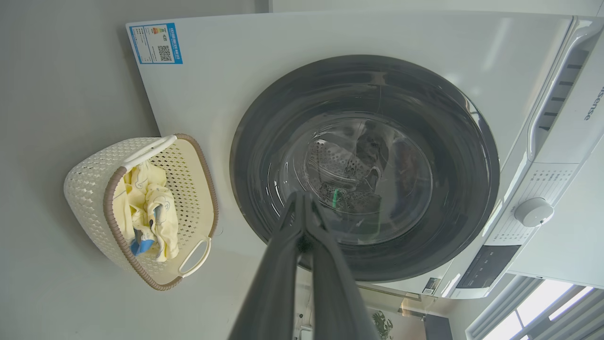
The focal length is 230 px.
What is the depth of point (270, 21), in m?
0.35
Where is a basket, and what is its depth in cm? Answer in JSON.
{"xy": [198, 206], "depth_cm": 57.8}
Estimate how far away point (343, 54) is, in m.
0.35
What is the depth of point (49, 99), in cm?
33.6
